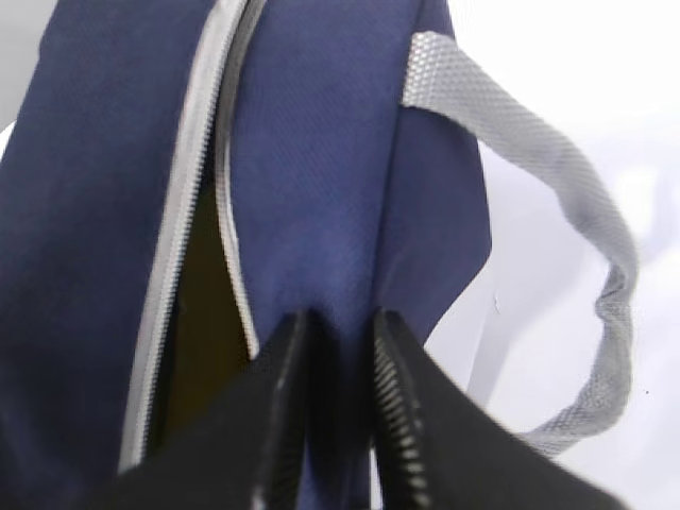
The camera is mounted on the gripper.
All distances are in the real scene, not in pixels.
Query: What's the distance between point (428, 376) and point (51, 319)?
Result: Roughly 10.9 cm
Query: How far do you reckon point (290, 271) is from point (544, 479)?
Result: Roughly 7.2 cm
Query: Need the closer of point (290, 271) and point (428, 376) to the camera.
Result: Point (428, 376)
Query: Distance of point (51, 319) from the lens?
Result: Roughly 14.3 cm
